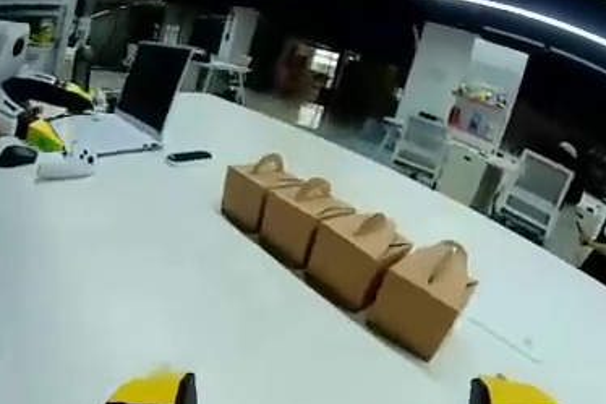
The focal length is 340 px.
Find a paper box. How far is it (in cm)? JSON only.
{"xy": [294, 213], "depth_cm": 47.4}
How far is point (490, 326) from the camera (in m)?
0.471
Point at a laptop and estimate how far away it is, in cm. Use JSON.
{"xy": [135, 127], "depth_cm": 82.2}
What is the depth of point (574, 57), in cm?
360.5
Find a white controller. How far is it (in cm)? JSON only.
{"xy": [70, 167], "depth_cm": 49.9}
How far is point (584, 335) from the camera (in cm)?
50.8
